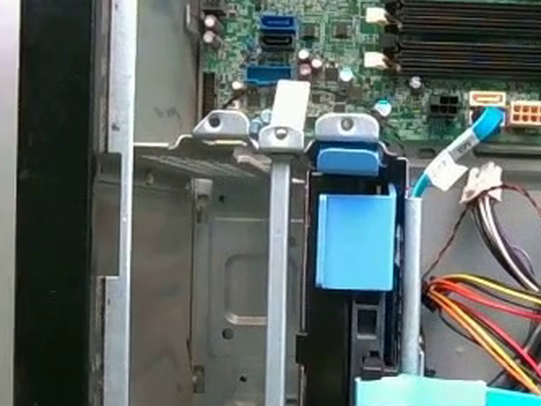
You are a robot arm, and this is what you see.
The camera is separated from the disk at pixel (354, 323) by 18 centimetres.
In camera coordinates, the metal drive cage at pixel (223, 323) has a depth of 34 centimetres.
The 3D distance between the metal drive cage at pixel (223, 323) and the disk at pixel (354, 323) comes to 17 centimetres.
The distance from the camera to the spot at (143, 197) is 26 centimetres.
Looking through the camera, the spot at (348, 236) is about 17 centimetres away.
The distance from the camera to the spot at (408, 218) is 18 centimetres.
